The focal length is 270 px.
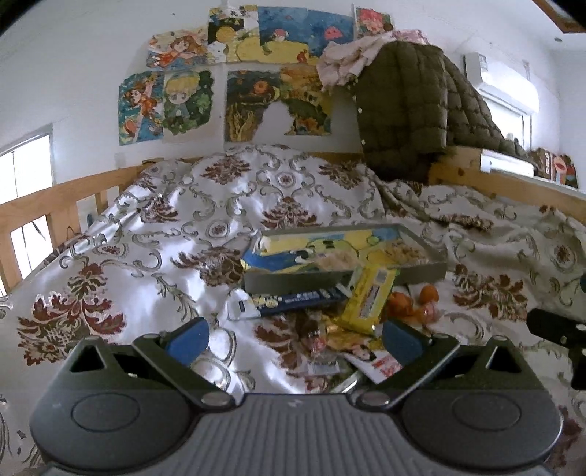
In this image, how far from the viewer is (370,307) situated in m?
0.35

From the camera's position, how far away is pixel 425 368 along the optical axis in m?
0.07

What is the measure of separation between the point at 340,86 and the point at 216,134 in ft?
2.14

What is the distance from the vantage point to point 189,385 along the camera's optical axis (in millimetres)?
63

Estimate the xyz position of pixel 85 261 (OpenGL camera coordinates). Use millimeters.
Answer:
(-316, -12, -315)

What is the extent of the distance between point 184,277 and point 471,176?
2.645 ft

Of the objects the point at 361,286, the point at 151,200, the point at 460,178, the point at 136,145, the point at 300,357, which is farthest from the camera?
the point at 136,145

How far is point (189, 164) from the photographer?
1.04 m

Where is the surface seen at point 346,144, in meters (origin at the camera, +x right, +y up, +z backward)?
(0.260, 0.568, -1.312)

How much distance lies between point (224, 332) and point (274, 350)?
0.194 ft

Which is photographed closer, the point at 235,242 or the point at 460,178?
the point at 235,242

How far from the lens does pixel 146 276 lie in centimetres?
36.1

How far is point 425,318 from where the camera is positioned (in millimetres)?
340

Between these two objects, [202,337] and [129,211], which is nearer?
[202,337]

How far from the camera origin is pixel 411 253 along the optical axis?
0.46 meters

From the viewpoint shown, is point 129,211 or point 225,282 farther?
point 129,211

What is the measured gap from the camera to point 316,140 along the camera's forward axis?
127.6 cm

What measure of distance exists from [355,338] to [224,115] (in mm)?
1195

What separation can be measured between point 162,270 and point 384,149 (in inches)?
36.59

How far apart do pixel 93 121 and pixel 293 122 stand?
105.9 cm

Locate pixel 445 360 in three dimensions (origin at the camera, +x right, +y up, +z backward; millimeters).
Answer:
(48, -34, -73)

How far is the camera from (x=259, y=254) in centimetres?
57.7

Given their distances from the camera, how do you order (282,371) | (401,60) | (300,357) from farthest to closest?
(401,60), (300,357), (282,371)
